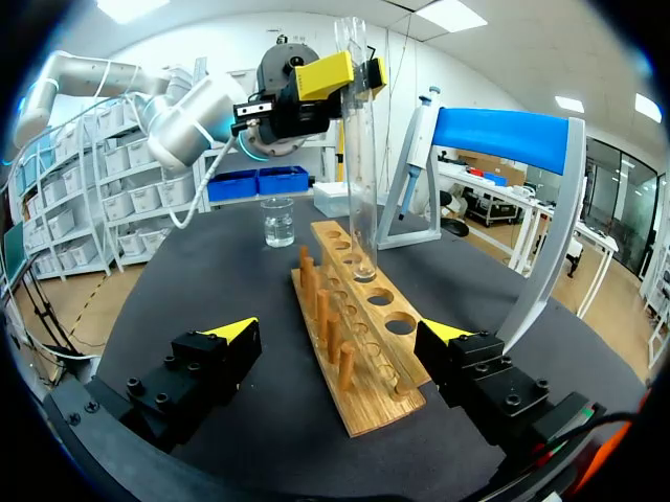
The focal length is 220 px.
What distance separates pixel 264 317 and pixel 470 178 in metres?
1.98

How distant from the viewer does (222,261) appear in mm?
359

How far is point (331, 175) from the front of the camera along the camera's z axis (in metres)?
2.29

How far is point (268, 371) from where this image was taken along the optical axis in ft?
0.59

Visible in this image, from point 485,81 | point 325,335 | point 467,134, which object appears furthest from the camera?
point 485,81

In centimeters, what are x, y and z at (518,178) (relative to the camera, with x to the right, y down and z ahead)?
(272.7, -100.4, 243.0)

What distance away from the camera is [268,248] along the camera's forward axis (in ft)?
1.35

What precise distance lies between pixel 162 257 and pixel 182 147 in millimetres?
259

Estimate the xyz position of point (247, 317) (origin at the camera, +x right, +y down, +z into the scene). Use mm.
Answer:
(-114, 91, 247)

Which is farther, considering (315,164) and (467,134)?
(315,164)

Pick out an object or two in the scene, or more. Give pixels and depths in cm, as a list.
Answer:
- test tube [360, 157]: 13.6 cm
- pipette [416, 141]: 29.2 cm
- stand [503, 130]: 18.6 cm

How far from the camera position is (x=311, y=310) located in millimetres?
246

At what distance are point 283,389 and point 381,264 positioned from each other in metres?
0.26

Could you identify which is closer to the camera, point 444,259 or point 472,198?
point 444,259

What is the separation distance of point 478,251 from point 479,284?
0.13 metres

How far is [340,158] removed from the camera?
5.629ft

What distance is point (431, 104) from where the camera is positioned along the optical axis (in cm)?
26.8

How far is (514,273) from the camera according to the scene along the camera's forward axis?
1.077 feet
